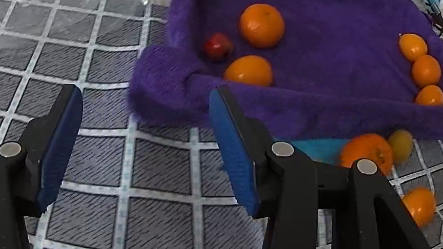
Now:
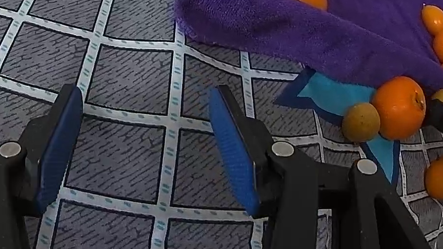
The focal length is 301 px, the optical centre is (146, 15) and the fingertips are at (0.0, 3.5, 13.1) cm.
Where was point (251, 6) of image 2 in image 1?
[187, 94]
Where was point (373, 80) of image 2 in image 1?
[329, 132]
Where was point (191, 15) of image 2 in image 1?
[140, 106]
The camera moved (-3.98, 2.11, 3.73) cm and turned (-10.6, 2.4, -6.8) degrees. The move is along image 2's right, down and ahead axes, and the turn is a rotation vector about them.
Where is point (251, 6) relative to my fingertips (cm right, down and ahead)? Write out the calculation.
Same point in image 1: (187, 94)
Lens distortion: small
Corrected for the turn = (187, 94) rotated by (10.6, -2.4, 6.8) degrees = (167, 40)
Shift in x = 167 − 251 = -84 px
Pixels from centre = 167 − 146 = 21 px
Depth = (focal length × move right − pixels from centre × move ahead) ÷ shift = (301 × (-3.98) − 21 × 3.73) ÷ (-84) = (-1197.98 − 78.33) ÷ (-84) = -1276.31 ÷ (-84) = 15.2 cm
Right of the camera ≈ 5.5 cm
Down from the camera ≈ -0.5 cm
Offset = (right, down, depth) − fingertips = (5.5, -0.5, 15.2) − (0.0, 3.5, 13.1) = (5.5, -4.0, 2.1) cm
Between the fingers? no
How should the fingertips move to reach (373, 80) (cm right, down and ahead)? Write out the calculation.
Same point in image 1: (329, 132)
Lens distortion: too large to triangulate
Estimated depth ≈ 15.8 cm
Right of the camera ≈ 15.5 cm
Down from the camera ≈ 4.5 cm
Offset = (right, down, depth) − fingertips = (15.5, 4.5, 15.8) − (0.0, 3.5, 13.1) = (15.5, 1.0, 2.7) cm
Between the fingers? no
